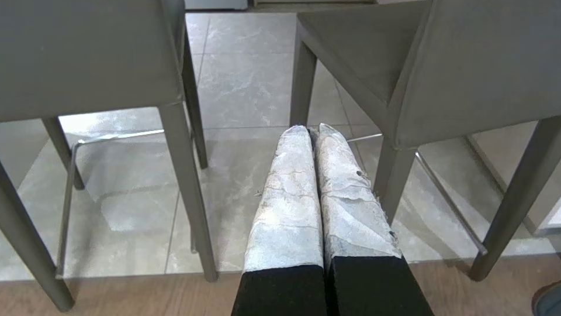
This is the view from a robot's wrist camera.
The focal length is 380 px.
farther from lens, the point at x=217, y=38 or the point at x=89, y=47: The point at x=217, y=38.
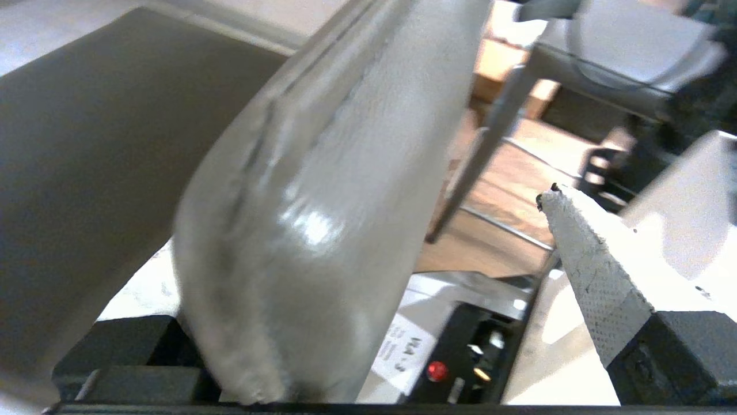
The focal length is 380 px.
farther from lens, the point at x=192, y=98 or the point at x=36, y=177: The point at x=192, y=98.
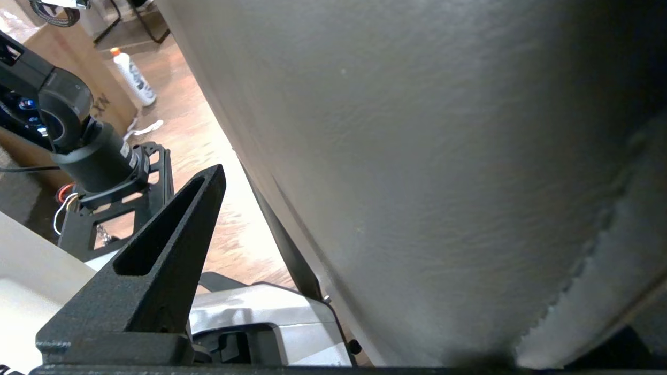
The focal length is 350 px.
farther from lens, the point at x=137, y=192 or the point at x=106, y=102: The point at x=106, y=102.
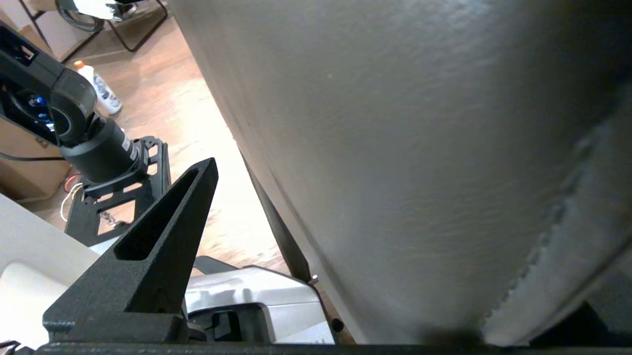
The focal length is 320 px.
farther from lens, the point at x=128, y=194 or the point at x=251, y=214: The point at x=251, y=214.
